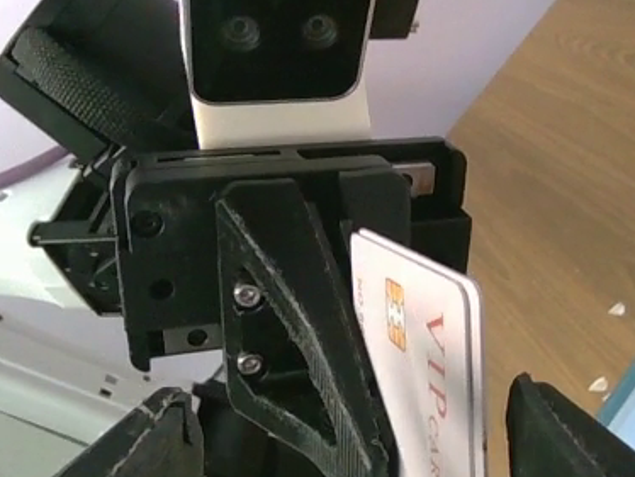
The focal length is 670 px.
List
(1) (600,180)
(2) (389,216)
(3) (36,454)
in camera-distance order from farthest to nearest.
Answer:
(3) (36,454) → (1) (600,180) → (2) (389,216)

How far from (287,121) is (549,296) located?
35.9 cm

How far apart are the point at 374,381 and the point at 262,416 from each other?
0.051 metres

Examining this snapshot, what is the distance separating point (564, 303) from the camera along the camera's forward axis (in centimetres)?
46.9

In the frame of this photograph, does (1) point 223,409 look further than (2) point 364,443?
Yes

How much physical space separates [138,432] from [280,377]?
9.6cm

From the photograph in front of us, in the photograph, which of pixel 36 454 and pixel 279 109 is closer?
pixel 279 109

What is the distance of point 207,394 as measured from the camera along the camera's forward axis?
0.517 metres

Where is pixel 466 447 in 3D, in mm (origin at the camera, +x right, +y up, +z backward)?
(21, -29, -95)

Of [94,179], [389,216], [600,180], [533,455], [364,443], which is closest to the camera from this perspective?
[533,455]

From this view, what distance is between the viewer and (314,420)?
152mm

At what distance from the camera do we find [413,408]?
0.114 m

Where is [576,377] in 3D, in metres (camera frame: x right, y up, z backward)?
(0.168, -0.090, -0.428)

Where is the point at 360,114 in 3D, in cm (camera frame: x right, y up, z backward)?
(1.2, 3.5, -18.8)

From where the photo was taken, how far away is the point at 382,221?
0.163 m

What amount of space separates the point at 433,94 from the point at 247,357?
2.110ft

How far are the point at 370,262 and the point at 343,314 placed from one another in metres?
0.016

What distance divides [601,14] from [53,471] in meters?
0.875

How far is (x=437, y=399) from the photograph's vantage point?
0.104m

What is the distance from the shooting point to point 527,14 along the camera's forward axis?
0.741 metres

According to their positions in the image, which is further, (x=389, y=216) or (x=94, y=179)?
(x=94, y=179)

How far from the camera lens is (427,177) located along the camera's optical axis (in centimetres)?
19.7

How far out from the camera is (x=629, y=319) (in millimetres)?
417
